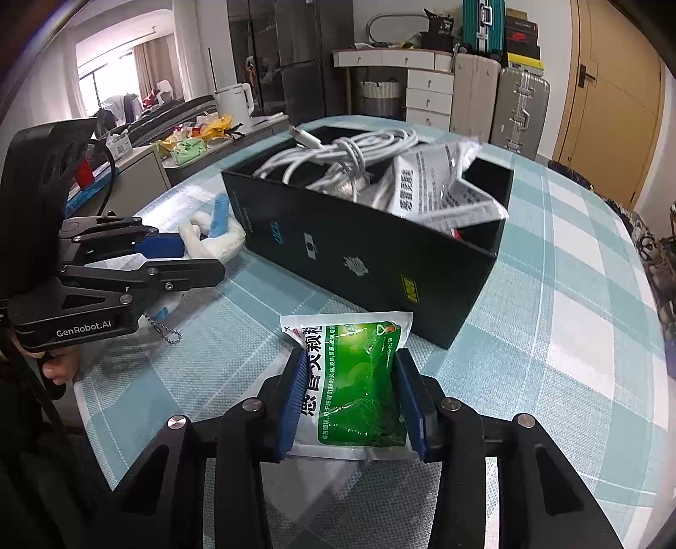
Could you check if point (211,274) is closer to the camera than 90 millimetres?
no
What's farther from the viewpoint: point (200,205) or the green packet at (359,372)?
point (200,205)
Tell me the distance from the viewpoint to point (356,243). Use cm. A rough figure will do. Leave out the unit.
13
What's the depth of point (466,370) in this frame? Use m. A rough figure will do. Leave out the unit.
0.13
